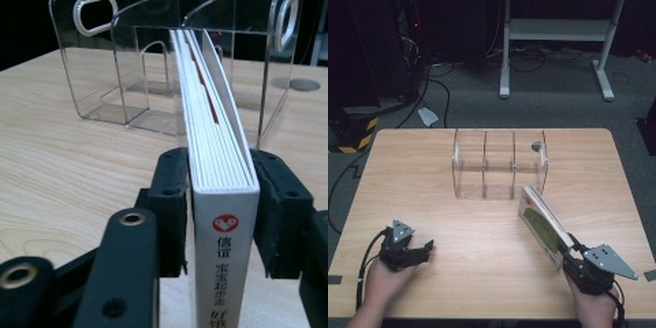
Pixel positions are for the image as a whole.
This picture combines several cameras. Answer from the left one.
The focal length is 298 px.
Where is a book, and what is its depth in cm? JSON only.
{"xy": [213, 136], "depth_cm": 9.8}
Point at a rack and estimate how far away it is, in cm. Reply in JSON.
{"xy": [129, 75], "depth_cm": 33.6}
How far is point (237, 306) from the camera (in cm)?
10.3
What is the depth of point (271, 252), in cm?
7.9
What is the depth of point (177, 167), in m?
0.089
